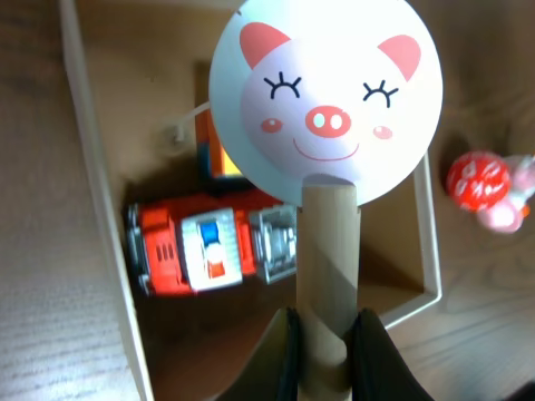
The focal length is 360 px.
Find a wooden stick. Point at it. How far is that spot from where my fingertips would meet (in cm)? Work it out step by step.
Where the fingertips would meet: pixel (316, 329), depth ≈ 9.5 cm
Wooden stick: pixel (330, 216), depth ≈ 8.1 cm
Forward = object depth − fingertip depth = 8.1 − 9.5 = -1.4 cm
Right of the fingertips ≈ 0.3 cm
Down from the fingertips ≈ -3.0 cm
Total distance = √(forward² + right² + down²) = √((-1.4)² + 0.3² + (-3.0)²) = 3.3 cm
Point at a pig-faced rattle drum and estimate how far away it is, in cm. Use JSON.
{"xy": [328, 81], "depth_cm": 8.8}
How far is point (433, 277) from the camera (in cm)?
24.7
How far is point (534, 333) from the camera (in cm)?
54.0
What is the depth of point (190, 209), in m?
0.20
